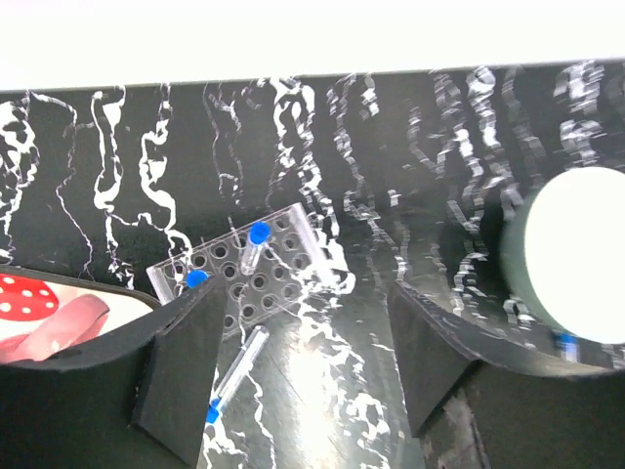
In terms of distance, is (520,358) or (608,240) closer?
(520,358)

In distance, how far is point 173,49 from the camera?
0.340m

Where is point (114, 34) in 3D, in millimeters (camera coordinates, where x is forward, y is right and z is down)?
(331, -175, -179)

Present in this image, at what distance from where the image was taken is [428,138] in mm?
394

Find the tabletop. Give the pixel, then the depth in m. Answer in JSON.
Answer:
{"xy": [410, 127], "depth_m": 0.391}

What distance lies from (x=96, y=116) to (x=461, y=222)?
1.173 feet

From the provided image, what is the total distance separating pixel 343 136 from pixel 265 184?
9.2 centimetres

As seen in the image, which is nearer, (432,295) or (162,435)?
(162,435)

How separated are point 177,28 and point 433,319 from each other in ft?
1.180

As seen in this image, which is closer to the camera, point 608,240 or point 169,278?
point 169,278

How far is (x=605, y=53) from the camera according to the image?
18.07 inches

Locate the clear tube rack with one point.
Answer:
(278, 274)

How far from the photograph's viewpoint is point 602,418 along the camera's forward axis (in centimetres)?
4.7

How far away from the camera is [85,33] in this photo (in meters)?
0.325

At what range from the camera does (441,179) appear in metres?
0.391

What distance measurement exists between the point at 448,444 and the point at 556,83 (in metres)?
0.487

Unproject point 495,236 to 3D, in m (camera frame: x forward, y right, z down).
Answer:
(0.396, 0.190, -0.001)

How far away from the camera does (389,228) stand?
1.221 ft

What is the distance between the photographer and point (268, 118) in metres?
0.360
